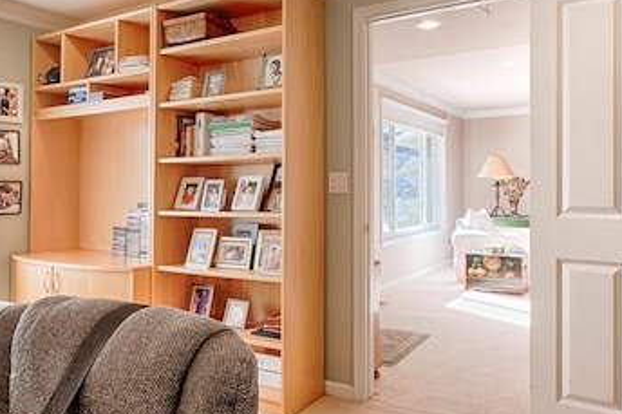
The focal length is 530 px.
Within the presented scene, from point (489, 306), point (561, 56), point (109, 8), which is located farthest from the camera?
point (489, 306)

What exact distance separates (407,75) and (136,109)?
11.6ft

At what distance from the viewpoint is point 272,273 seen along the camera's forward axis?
9.54 ft

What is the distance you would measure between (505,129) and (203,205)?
700 cm

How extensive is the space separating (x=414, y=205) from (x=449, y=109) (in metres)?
1.89

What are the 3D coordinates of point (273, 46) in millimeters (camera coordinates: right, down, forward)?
(-221, -944, 3023)

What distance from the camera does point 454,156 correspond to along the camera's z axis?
357 inches

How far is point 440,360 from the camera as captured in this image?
387 centimetres

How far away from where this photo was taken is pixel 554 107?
2427mm

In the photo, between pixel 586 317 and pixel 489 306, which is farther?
pixel 489 306

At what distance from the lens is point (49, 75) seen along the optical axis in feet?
12.5

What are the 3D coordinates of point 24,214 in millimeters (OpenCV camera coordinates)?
(-2124, 48, 3808)

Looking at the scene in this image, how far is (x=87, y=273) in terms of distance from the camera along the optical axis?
131 inches

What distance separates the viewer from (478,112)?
9.02m

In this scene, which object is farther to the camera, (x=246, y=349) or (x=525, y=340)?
(x=525, y=340)

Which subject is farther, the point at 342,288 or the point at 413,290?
the point at 413,290

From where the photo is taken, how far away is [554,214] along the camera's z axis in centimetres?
246

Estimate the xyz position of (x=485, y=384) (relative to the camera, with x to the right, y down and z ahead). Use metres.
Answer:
(1.06, 1.08, 3.41)

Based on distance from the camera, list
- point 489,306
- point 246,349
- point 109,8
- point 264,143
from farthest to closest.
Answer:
point 489,306
point 109,8
point 264,143
point 246,349

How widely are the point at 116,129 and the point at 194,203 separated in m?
1.12

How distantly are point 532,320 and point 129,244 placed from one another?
256 cm

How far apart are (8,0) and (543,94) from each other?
3.52 meters

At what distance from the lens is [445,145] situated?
28.5 feet
